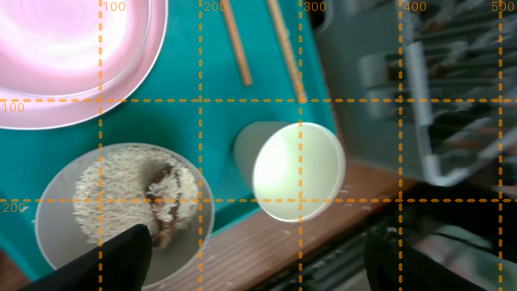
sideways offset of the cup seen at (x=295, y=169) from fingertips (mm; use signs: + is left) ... -35
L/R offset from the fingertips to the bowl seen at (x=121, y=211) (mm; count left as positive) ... 116
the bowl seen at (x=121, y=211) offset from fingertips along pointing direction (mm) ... 103
